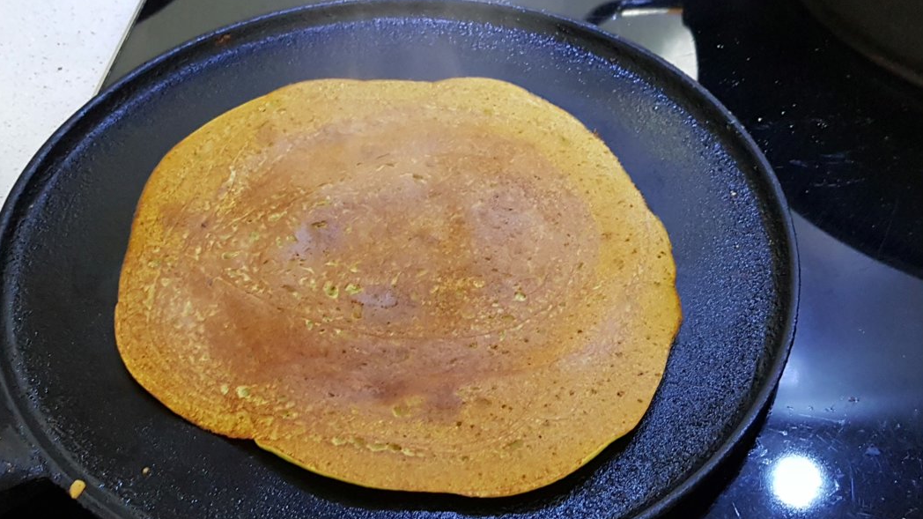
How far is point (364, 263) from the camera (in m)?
0.324
